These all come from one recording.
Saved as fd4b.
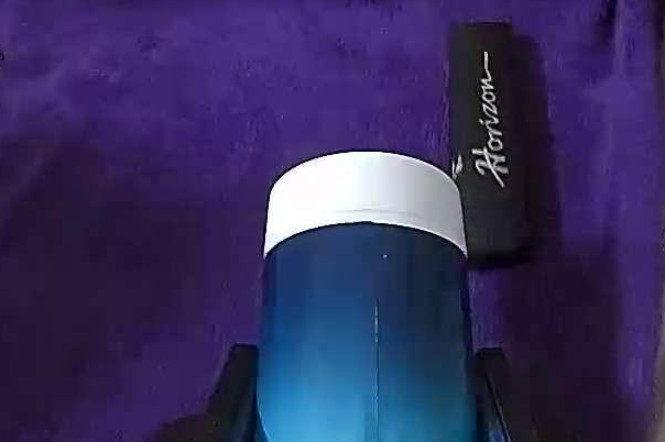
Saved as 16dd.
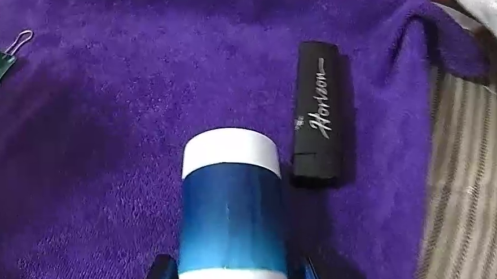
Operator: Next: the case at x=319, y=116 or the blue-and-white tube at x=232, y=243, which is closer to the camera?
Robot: blue-and-white tube
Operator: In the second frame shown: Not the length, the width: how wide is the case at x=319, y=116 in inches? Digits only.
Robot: 0.8
